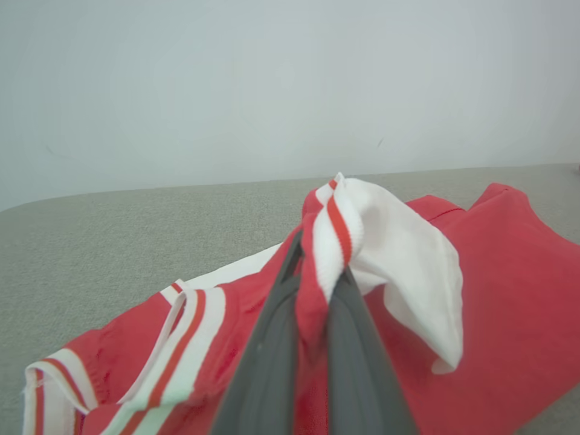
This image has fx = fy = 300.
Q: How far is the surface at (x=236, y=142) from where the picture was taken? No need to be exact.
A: 54 centimetres
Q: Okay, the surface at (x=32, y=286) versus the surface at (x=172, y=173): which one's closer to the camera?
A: the surface at (x=32, y=286)
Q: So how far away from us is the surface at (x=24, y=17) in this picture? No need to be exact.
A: 43 centimetres
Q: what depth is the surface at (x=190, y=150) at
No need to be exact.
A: 54 centimetres
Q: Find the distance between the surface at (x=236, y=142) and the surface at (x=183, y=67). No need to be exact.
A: 14 centimetres
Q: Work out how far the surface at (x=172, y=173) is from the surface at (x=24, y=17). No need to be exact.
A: 29 centimetres
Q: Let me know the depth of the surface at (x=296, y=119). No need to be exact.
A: 54 centimetres
